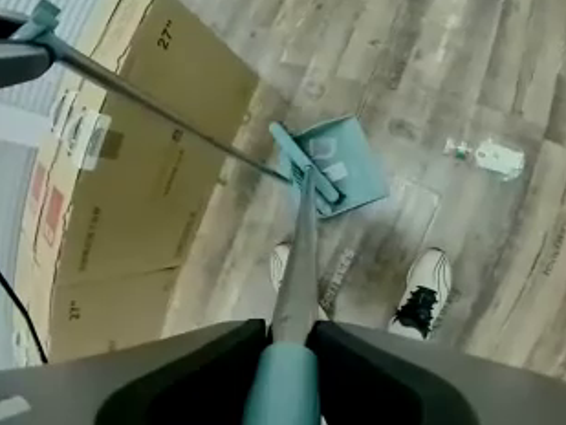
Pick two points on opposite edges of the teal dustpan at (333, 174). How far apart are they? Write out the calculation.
True span ≈ 24.6 cm
Edges: (316, 126), (347, 210)
Span in pixels = √((347 - 316)² + (210 - 126)²) = 90 px
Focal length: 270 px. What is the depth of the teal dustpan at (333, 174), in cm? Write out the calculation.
Depth = focal length · true span / span in pixels = 270 · 24.6 / 90 = 73.8 cm
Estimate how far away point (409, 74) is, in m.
0.70
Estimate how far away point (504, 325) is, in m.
0.55
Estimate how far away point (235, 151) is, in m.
0.46
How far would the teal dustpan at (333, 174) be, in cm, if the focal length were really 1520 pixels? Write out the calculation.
Depth = focal length · true span / span in pixels = 1520 · 24.6 / 90 = 415.5 cm
